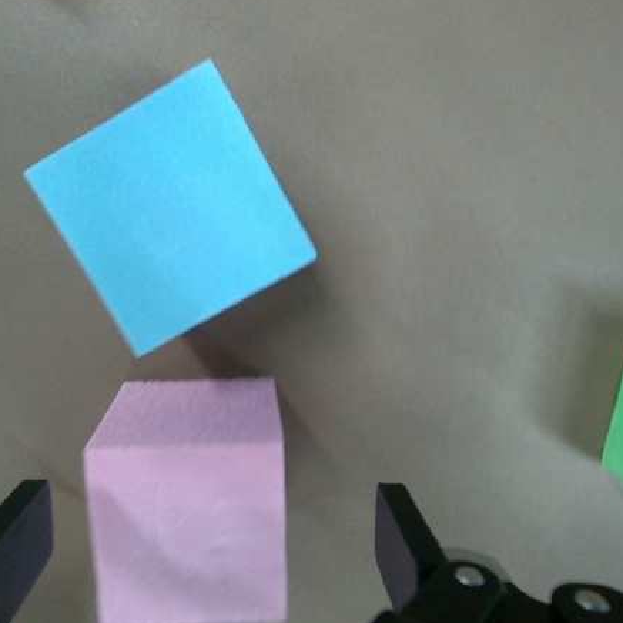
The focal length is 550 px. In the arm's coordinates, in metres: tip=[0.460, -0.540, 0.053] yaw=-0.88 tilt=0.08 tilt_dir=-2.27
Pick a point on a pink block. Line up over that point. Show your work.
Pink block: pixel (184, 456)
Spot straight below the gripper: (214, 510)
Gap right in the picture ≈ -0.008 m
Gap up in the picture ≈ 0.018 m
Picture right, in the arm's axes = (cos(yaw), sin(yaw)) = (cos(-0.88), sin(-0.88)) = (0.637, -0.771)
Picture up, in the arm's axes = (-sin(yaw), cos(yaw)) = (0.771, 0.637)
Move = gap right · picture right + gap up · picture up = -0.008 · (0.637, -0.771) + 0.018 · (0.771, 0.637) = (0.009, 0.018) m
Goal = tip + move = (0.460, -0.540) + (0.009, 0.018) = (0.469, -0.522) m
Distance to move = √(0.009² + 0.018²) = 0.02012 m
Lined up before the move (within 0.02 m)? 0.02012 ≥ 0.02, so no
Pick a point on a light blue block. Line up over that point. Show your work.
Light blue block: pixel (166, 200)
Spot straight below the gripper: (214, 510)
Gap right in the picture ≈ -0.010 m
Gap up in the picture ≈ 0.093 m
Picture right, in the arm's axes = (cos(yaw), sin(yaw)) = (cos(-0.88), sin(-0.88)) = (0.637, -0.771)
Picture up, in the arm's axes = (-sin(yaw), cos(yaw)) = (0.771, 0.637)
Move = gap right · picture right + gap up · picture up = -0.010 · (0.637, -0.771) + 0.093 · (0.771, 0.637) = (0.065, 0.067) m
Goal = tip + move = (0.460, -0.540) + (0.065, 0.067) = (0.525, -0.473) m
Distance to move = √(0.065² + 0.067²) = 0.093 m
Lined up before the move (within 0.02 m)? 0.093 ≥ 0.02, so no
